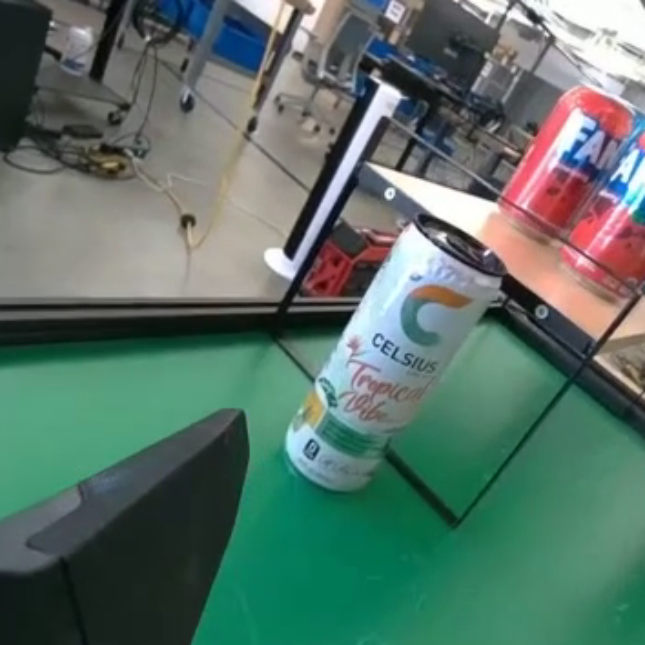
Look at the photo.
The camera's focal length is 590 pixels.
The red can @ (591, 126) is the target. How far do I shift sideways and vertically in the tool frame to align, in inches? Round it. Right by 5 in, up by 2 in
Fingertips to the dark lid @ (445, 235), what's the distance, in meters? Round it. 0.20 m
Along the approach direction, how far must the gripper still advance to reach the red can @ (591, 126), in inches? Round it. 15 in
